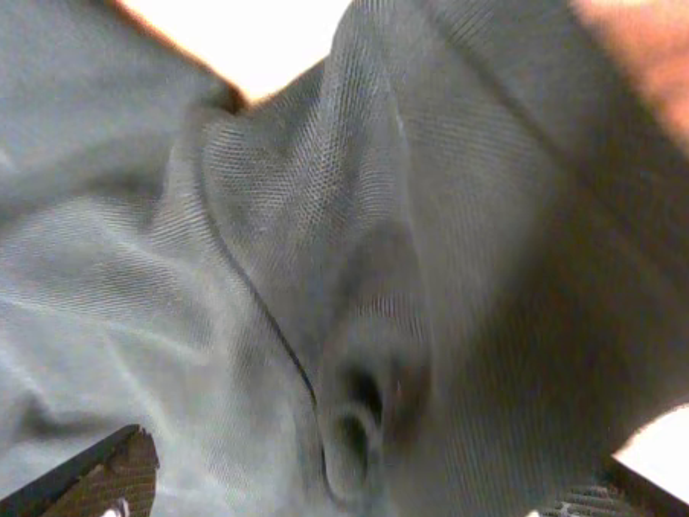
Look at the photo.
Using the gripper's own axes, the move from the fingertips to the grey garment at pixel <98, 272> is 0.09m left, 0.00m up and 0.08m forward.
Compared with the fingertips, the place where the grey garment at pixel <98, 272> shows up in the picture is higher.
